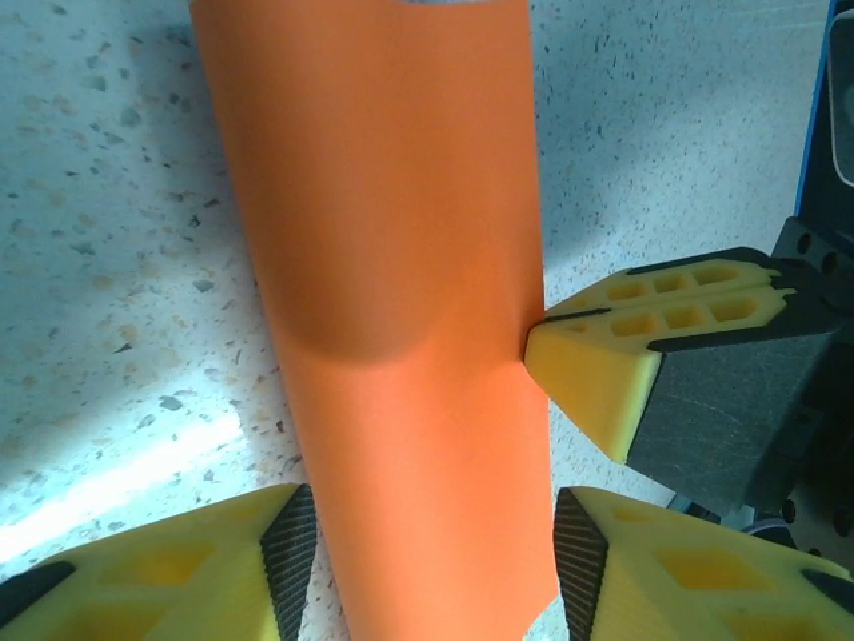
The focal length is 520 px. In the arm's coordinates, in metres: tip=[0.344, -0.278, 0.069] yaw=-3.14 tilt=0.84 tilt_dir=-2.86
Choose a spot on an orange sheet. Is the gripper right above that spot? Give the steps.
Orange sheet: pixel (375, 116)
Going straight down, the gripper lands at: (314, 440)
Error right in the image ≈ 0.009 m
Error up in the image ≈ 0.069 m
Image right, in the arm's axes = (cos(yaw), sin(yaw)) = (cos(-3.14), sin(-3.14)) = (-1.000, -0.002)
Image up, in the arm's axes = (-sin(yaw), cos(yaw)) = (0.002, -1.000)
Move = error right × image right + error up × image up = 0.009 × (-1.000, -0.002) + 0.069 × (0.002, -1.000) = (-0.009, -0.069) m
Goal = tip + move = (0.344, -0.278) + (-0.009, -0.069) = (0.335, -0.347) m
Distance to move = √((-0.009)² + (-0.069)²) = 0.070 m
Lined up (within 0.02 m)? 0.070 ≥ 0.02, so no
